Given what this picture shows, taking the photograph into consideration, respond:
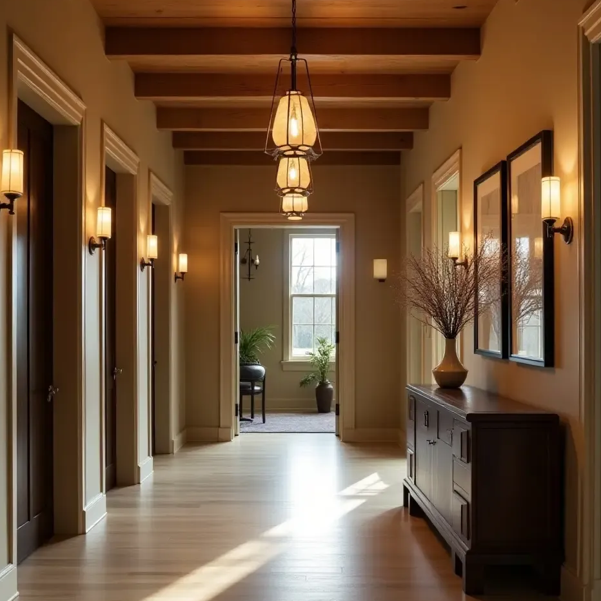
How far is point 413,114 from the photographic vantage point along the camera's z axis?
6.78 m

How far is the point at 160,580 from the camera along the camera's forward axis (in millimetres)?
3661

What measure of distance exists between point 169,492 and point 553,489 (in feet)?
10.6

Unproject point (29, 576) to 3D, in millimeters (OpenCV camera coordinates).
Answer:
(-1445, 1476, 3713)

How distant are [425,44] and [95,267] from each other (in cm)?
280

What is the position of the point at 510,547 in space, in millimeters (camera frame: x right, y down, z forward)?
(1036, 1221, 3457)

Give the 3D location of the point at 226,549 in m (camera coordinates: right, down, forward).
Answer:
(-0.44, 1.49, 4.19)

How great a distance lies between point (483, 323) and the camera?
187 inches

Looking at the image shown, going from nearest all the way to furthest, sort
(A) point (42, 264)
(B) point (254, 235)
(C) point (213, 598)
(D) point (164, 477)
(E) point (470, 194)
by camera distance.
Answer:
(C) point (213, 598) → (A) point (42, 264) → (E) point (470, 194) → (D) point (164, 477) → (B) point (254, 235)

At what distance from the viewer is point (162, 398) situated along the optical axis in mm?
7227

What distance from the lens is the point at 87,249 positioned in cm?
461

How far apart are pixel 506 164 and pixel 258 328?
7.26 meters

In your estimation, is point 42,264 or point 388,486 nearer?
point 42,264

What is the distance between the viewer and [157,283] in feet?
23.9

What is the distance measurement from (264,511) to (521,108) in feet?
10.5

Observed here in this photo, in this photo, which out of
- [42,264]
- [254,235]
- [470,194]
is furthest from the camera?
[254,235]

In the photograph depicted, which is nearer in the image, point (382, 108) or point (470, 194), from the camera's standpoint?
point (470, 194)

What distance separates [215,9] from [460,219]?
2.34 m

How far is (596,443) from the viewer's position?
10.4 ft

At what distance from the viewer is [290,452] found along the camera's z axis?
293 inches

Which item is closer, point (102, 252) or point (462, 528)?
point (462, 528)

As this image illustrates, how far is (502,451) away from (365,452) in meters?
4.09

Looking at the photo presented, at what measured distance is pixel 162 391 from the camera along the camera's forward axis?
7.22m
